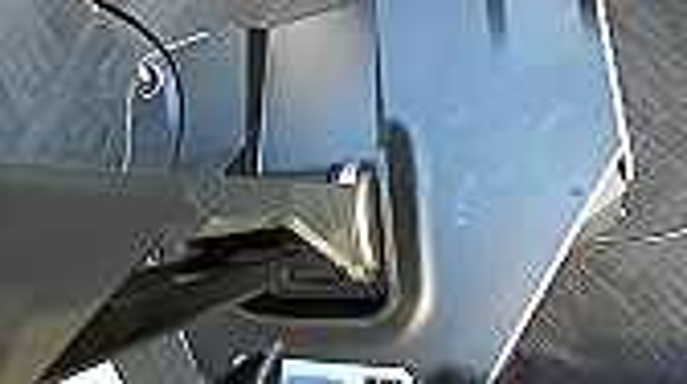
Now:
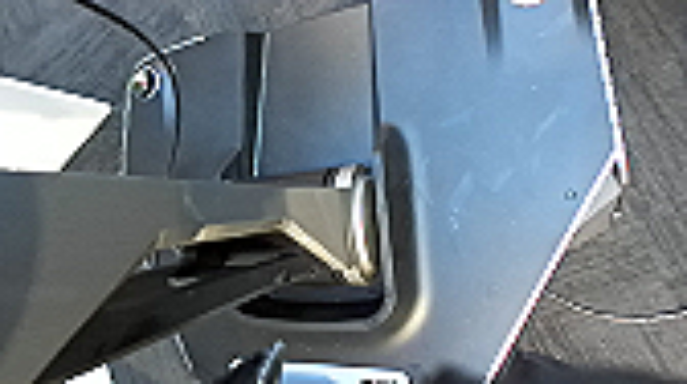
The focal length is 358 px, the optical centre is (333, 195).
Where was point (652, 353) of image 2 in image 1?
out of view
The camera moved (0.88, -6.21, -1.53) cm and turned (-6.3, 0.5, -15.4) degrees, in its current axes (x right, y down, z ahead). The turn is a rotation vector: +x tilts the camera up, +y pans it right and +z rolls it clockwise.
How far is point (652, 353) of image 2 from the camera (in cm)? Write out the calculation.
Match in image 1: out of view, so can't triangulate
Depth ~ 54.7 cm
